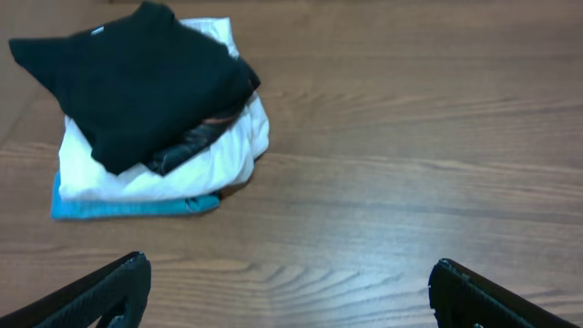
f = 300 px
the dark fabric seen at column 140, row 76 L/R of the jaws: Left.
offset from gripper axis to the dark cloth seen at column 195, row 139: 12.1 centimetres to the left, 6.1 centimetres down.
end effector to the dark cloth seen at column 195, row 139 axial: 27.2 centimetres.
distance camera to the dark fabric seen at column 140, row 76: 35.9 centimetres.
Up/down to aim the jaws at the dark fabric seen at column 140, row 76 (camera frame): Up.
